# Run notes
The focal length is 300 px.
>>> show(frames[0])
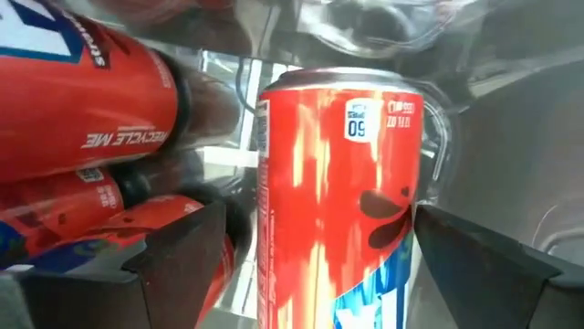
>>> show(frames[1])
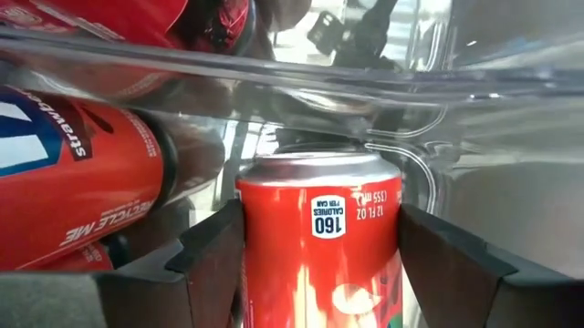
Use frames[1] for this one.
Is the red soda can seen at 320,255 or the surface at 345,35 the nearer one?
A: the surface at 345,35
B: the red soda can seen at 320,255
B

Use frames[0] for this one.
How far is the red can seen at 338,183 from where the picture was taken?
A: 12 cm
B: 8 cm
B

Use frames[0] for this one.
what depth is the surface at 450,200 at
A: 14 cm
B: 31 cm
A

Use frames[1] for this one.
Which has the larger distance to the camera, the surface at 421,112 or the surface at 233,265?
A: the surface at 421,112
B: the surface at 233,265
A

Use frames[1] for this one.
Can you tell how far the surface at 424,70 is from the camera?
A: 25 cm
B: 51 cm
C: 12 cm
C

